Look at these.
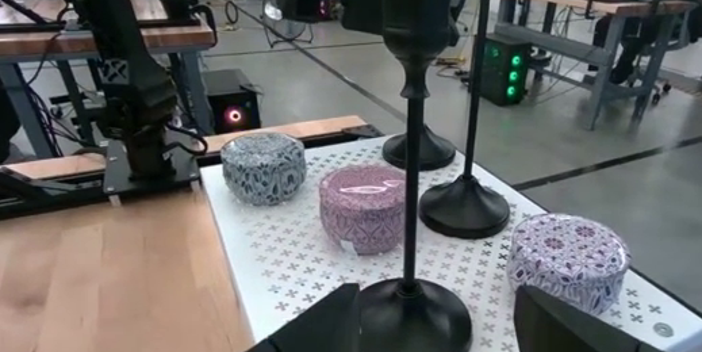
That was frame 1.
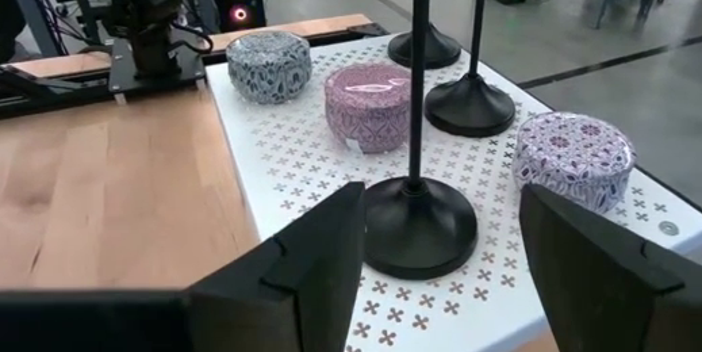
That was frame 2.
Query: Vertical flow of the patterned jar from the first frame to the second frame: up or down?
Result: up
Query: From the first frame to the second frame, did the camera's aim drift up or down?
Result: down
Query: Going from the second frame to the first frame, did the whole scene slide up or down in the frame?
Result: down
